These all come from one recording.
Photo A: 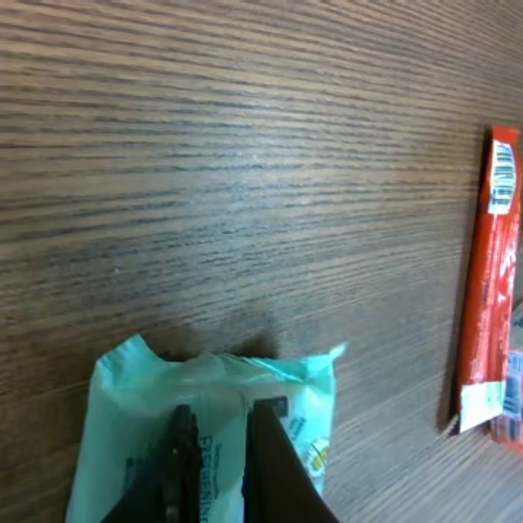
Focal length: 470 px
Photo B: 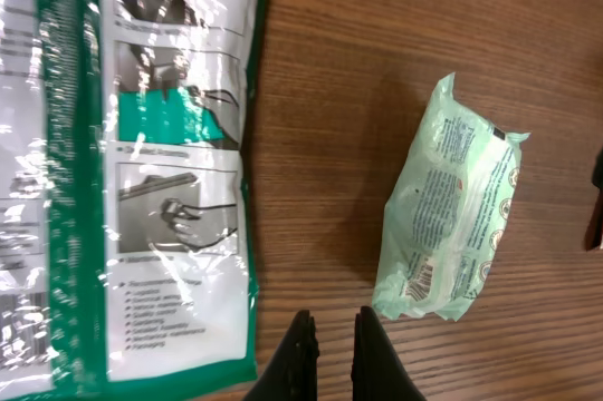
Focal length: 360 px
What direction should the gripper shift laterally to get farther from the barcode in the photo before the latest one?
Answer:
left
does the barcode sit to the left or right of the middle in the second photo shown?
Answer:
left
